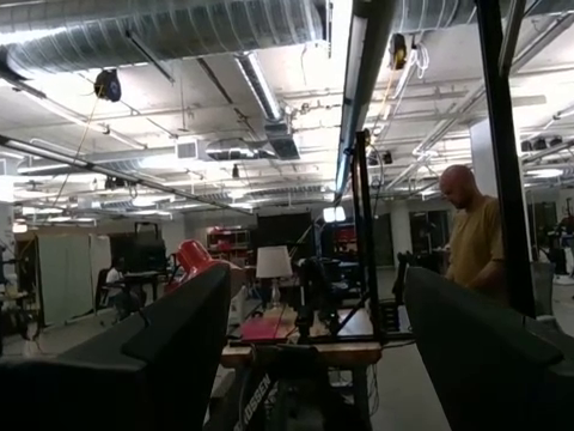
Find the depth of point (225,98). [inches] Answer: 164.1in.
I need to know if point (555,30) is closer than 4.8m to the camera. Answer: yes
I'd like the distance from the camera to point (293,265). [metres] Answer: I'd estimate 2.966m.
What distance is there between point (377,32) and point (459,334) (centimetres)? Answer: Around 190.0cm.
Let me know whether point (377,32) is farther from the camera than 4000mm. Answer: no
